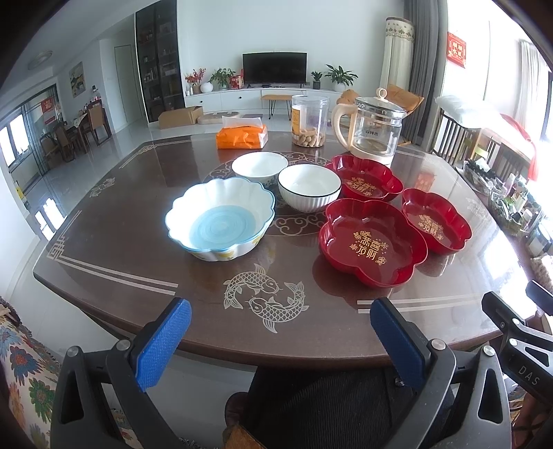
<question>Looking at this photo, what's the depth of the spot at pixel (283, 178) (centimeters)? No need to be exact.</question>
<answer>About 37 cm</answer>
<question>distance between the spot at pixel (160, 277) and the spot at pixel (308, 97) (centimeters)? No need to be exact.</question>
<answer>About 58 cm</answer>
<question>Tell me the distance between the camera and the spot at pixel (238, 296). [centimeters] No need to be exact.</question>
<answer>About 27 cm</answer>
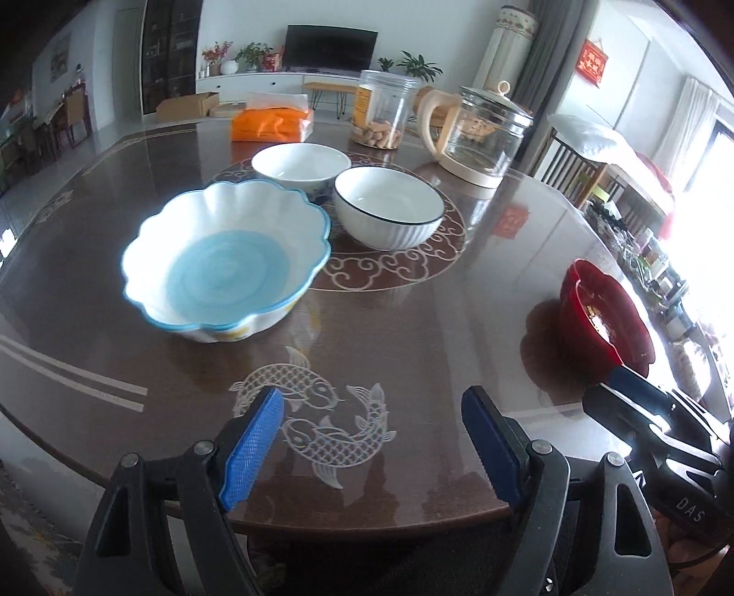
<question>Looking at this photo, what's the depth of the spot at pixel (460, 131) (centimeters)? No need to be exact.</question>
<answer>About 43 cm</answer>
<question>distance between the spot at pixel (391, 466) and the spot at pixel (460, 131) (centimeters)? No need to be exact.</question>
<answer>About 53 cm</answer>
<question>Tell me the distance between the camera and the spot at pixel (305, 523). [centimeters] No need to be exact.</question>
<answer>About 14 cm</answer>
